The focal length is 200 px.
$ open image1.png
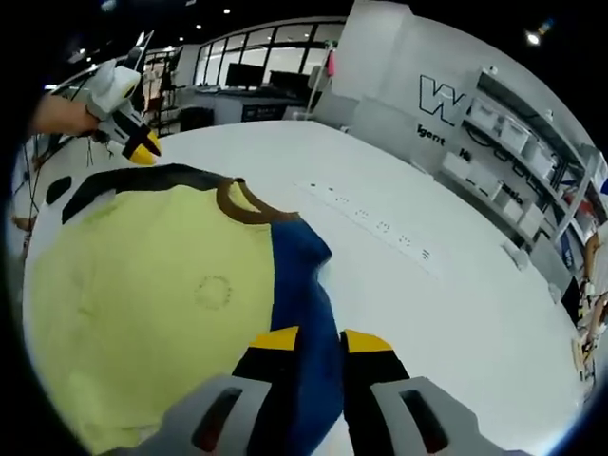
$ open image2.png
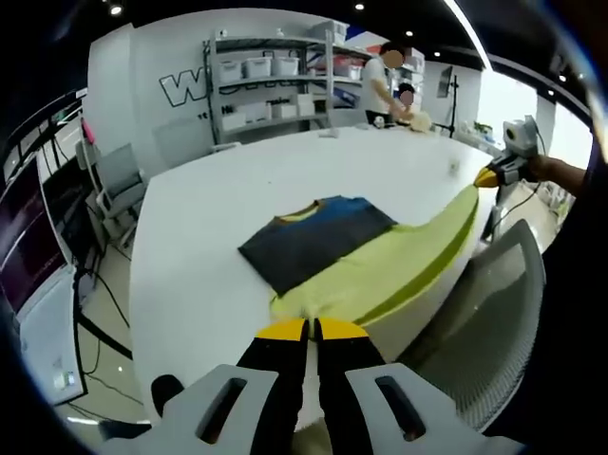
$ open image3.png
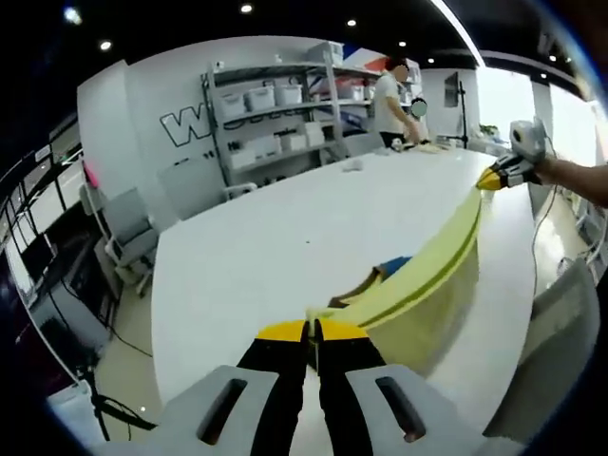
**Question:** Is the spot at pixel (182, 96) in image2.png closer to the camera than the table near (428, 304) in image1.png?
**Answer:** no

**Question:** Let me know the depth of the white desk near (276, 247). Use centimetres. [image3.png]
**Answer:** approx. 56.0 centimeters

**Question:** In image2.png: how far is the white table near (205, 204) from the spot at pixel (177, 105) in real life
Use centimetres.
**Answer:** approx. 232.0 centimeters

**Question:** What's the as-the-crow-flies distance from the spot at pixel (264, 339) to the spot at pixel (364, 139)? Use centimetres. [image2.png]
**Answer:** approx. 126.1 centimeters

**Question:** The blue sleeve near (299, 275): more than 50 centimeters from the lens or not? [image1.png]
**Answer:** no

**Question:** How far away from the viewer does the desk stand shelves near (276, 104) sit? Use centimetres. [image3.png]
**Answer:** approx. 201.4 centimeters

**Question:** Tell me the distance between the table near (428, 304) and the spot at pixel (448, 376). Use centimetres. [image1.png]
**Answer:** approx. 9.8 centimeters

